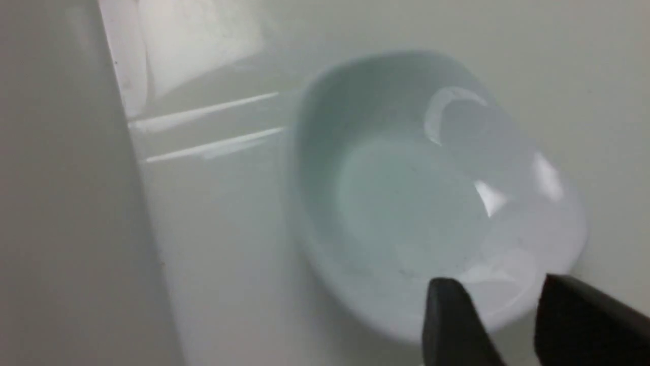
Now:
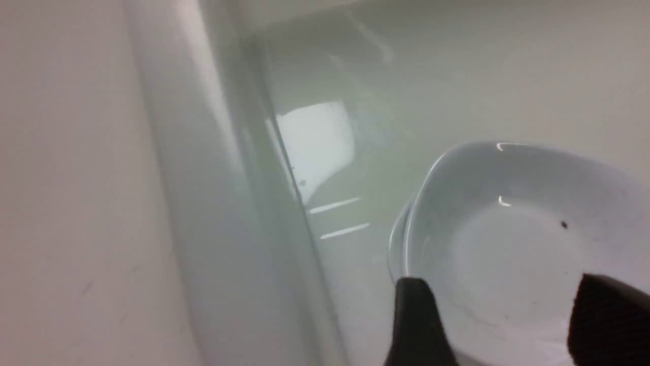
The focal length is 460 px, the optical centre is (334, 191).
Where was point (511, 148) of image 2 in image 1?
[400, 57]
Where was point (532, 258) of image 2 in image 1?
[408, 191]
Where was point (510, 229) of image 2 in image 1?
[388, 156]
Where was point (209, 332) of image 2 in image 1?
out of view
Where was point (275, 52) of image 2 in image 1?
out of view
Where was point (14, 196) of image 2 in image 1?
out of view
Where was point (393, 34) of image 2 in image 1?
out of view
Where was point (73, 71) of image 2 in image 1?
out of view
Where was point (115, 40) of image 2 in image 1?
out of view
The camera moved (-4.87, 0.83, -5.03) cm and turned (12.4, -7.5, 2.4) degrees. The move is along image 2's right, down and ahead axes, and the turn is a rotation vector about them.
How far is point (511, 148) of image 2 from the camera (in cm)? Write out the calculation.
Match in image 1: (400, 57)
Lens distortion: small
Without the rotation = (400, 57) rotated by (-12.4, 7.5, -2.4) degrees = (456, 154)
Parallax in x = 456 - 511 = -55 px
Pixels from centre = 456 - 334 = 122 px
Depth = (focal length * move right - pixels from centre * move ahead) / parallax = (460 * (-4.87) - 122 * (-5.03)) / (-55) = (-2240.2 - (-613.66)) / (-55) = -1626.54 / (-55) = 29.6 cm
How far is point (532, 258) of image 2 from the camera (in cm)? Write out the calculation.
Match in image 1: (408, 191)
Lens distortion: small
Without the rotation = (408, 191) rotated by (-12.4, 7.5, -2.4) degrees = (476, 289)
Parallax in x = 476 - 532 = -56 px
Pixels from centre = 476 - 334 = 142 px
Depth = (focal length * move right - pixels from centre * move ahead) / parallax = (460 * (-4.87) - 142 * (-5.03)) / (-56) = (-2240.2 - (-714.26)) / (-56) = -1525.94 / (-56) = 27.2 cm
